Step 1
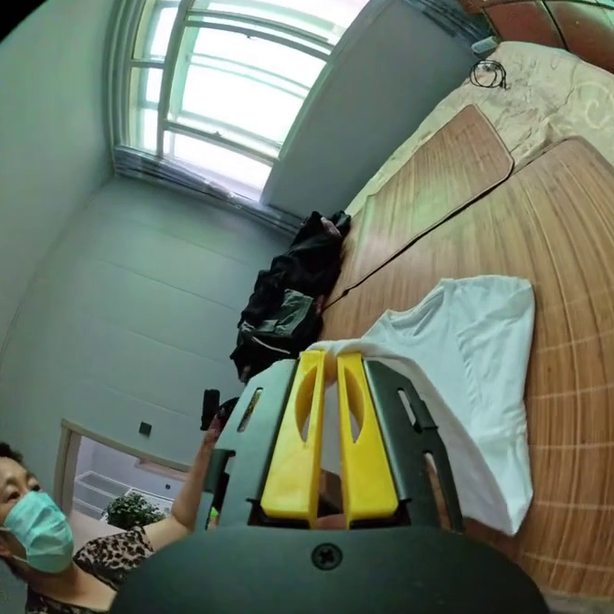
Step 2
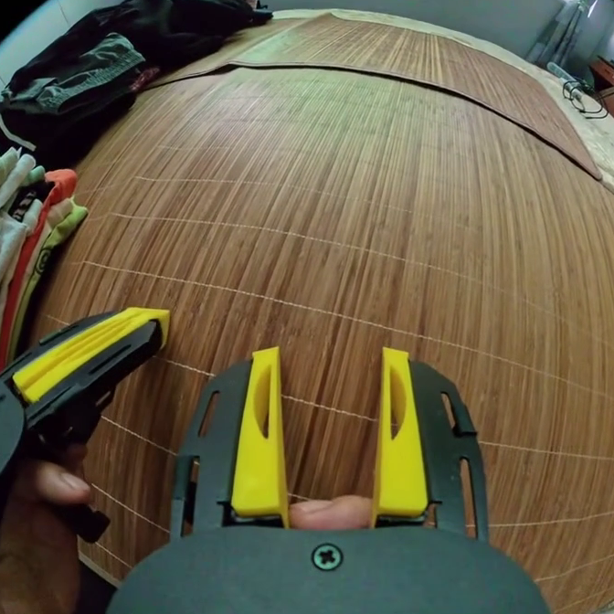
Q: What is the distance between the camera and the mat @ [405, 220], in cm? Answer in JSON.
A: {"result_cm": 24.6}
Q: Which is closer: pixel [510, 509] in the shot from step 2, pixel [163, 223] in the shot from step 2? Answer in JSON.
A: {"result": "pixel [510, 509] in the shot from step 2"}
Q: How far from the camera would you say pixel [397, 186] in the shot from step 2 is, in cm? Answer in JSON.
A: {"result_cm": 26.4}
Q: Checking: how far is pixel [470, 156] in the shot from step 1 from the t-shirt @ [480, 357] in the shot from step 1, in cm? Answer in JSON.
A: {"result_cm": 73.8}
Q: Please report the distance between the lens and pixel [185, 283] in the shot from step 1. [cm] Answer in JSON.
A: {"result_cm": 278.0}
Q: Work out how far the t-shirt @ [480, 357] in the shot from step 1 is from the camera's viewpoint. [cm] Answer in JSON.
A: {"result_cm": 40.3}
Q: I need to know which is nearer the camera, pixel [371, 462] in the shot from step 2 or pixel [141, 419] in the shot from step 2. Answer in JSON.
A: {"result": "pixel [371, 462] in the shot from step 2"}
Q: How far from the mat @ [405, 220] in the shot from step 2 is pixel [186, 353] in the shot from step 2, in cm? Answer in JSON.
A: {"result_cm": 24.6}
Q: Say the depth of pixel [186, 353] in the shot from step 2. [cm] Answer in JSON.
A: {"result_cm": 21.5}
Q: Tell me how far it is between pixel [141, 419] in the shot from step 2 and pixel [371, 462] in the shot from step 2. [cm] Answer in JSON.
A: {"result_cm": 21.1}
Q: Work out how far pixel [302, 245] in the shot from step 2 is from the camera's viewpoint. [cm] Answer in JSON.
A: {"result_cm": 24.3}
